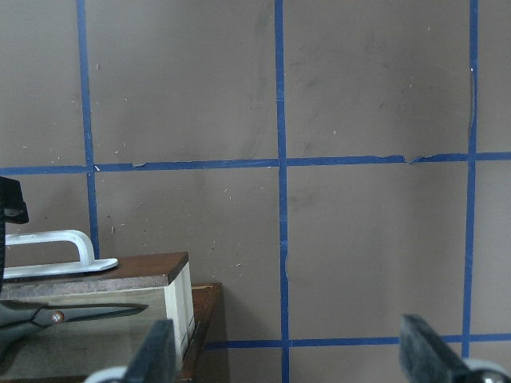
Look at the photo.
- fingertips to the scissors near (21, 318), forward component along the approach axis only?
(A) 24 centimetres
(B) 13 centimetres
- B
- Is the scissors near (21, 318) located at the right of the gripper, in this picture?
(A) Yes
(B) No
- B
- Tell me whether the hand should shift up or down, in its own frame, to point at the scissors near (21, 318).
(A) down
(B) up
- A
